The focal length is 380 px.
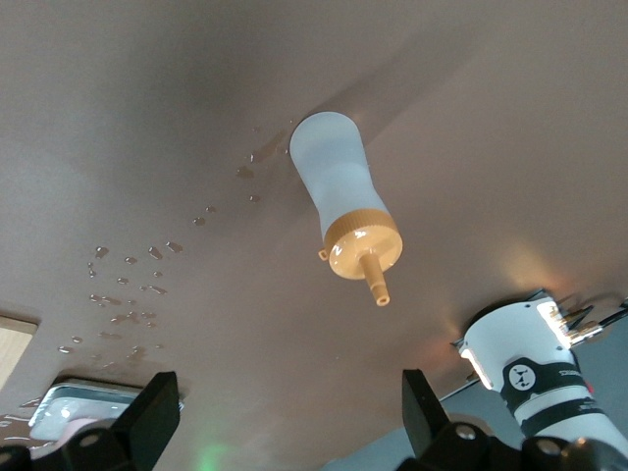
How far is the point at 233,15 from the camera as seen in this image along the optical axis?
291 mm

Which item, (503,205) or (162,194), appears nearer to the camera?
(162,194)

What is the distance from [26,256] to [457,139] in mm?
484

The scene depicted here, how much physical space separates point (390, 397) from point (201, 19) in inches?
31.11

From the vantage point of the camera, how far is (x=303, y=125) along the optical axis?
1.175ft

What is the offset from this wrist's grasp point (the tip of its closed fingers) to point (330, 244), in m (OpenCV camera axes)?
(0.020, -0.054, 0.099)

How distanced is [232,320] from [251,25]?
0.388m

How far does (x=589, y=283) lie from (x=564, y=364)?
16.6 centimetres

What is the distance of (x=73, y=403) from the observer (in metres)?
0.554

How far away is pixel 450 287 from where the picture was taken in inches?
23.04

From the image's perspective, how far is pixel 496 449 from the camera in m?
0.101

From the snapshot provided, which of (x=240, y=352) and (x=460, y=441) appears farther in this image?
(x=240, y=352)

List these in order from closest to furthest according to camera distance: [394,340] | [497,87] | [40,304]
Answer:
1. [497,87]
2. [40,304]
3. [394,340]

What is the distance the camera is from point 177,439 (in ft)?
2.582

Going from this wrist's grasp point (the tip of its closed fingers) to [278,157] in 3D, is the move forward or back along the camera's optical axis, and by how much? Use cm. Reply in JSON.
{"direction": "forward", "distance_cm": 21.9}

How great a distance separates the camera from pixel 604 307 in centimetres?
68.9

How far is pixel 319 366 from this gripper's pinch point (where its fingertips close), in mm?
546

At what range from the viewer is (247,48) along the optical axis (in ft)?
1.013

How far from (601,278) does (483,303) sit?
0.705 ft

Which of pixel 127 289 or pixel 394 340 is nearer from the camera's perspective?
pixel 127 289

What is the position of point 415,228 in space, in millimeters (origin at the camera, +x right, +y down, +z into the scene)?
(127, -11, 485)

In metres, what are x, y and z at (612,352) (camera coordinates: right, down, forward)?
(0.922, 0.360, 1.170)

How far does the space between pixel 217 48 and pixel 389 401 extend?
789mm

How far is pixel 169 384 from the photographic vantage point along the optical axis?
13.9 centimetres

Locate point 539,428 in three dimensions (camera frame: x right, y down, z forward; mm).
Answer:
(311, 267, 524)

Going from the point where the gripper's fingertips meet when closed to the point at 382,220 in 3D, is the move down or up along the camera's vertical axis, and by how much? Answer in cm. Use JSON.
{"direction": "up", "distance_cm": 7.1}

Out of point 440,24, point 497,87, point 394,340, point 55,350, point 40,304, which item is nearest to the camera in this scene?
point 440,24
